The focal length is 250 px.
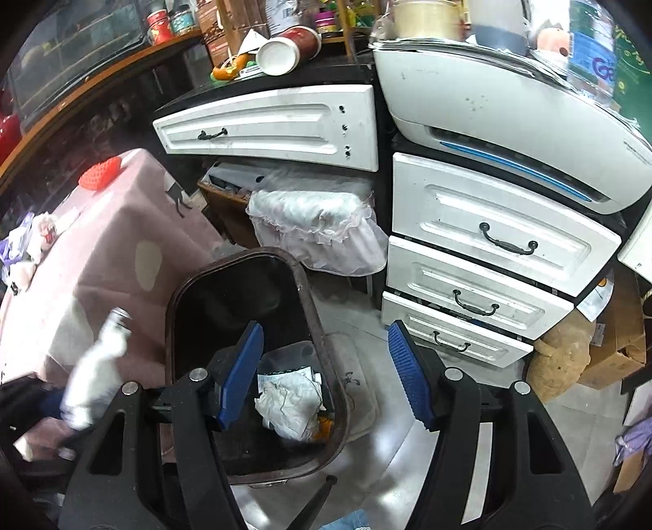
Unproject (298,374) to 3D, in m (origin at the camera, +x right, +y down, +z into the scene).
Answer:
(-0.057, 0.219, 0.464)

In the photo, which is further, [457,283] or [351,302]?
[351,302]

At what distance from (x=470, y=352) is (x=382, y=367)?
0.272 meters

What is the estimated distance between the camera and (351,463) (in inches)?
21.30

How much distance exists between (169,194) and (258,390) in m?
0.412

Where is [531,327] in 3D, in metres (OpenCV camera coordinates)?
(0.458, 0.141, 0.413)

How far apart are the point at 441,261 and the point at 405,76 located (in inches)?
12.91

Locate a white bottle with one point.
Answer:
[98,375]

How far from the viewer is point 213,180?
804 mm

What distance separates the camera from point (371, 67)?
25.7 cm

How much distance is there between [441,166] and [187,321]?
442mm

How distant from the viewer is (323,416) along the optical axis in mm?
414

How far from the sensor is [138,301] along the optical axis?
23.3 cm

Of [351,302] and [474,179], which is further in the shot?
[351,302]

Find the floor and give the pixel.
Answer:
(391,444)

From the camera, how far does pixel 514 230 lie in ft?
1.029

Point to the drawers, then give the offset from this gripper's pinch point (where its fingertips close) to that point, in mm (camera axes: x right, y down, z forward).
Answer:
(501, 232), offset (279, -87, 203)

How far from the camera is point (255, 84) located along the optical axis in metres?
0.361

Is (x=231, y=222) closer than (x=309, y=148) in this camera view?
No

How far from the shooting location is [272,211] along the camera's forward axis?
1.879 feet
